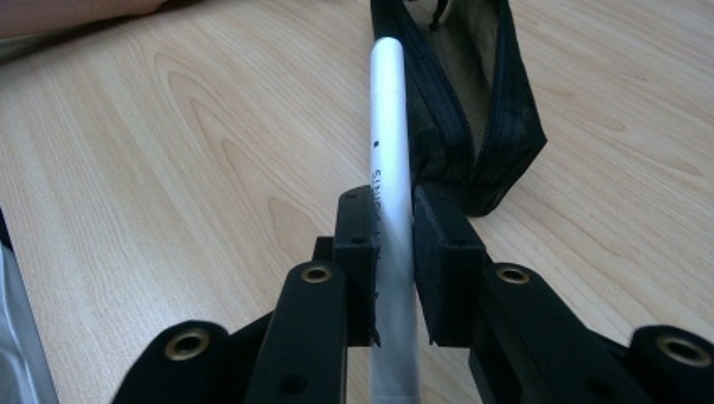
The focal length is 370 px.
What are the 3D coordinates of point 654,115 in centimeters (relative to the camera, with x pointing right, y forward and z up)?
(21.4, 26.0, 6.3)

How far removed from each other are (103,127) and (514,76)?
25.6cm

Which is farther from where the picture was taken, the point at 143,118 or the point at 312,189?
the point at 143,118

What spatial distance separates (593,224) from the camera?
0.208m

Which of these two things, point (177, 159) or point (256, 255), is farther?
point (177, 159)

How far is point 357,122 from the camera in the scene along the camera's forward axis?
25.1 centimetres

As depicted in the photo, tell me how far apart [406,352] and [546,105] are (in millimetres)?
240

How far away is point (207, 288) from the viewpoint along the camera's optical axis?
184 millimetres

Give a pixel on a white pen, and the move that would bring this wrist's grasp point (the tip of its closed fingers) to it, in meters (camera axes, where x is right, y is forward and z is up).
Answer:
(389, 152), offset (0.002, 0.003, 0.024)

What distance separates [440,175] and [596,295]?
0.103 m

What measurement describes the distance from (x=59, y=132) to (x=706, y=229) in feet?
1.326

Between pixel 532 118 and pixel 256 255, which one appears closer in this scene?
pixel 532 118

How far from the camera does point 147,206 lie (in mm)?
211

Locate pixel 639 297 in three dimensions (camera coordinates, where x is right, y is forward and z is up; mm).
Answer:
(145, 185, -48)

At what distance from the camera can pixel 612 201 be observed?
21.8 cm

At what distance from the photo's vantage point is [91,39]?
30.0 centimetres

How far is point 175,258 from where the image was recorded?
193 mm

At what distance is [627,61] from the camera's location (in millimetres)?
295
